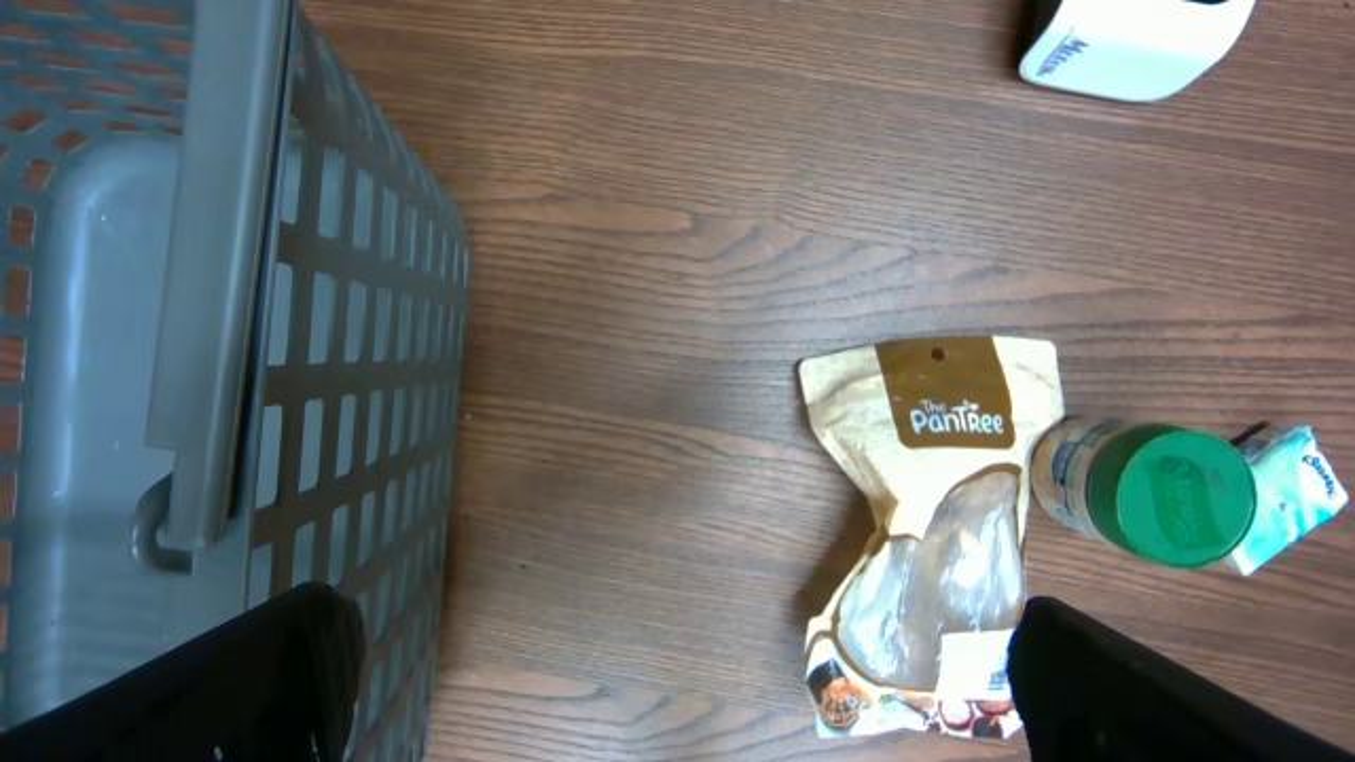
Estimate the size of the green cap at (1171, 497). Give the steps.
Actual size ≈ 6.4 cm
Edges: (1157, 562), (1186, 430)
Size in the image = sqrt((1186 - 1157)^2 + (562 - 430)^2) = 135 px
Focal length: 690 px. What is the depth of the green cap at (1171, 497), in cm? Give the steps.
Distance = focal length * actual size / size in the image = 690 * 6.4 / 135 = 32.7 cm
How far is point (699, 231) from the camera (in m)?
0.405
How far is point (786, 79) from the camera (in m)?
0.402
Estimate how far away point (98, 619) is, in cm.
39.3
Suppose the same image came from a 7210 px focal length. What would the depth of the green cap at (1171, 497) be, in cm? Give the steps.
Distance = focal length * actual size / size in the image = 7210 * 6.4 / 135 = 341.8 cm
